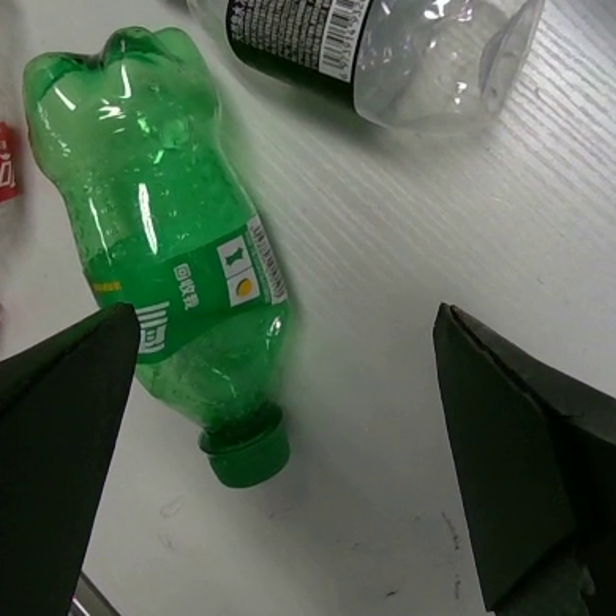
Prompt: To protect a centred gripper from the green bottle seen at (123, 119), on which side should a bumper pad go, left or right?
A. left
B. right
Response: A.

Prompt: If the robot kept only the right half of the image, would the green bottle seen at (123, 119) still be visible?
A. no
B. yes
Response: A.

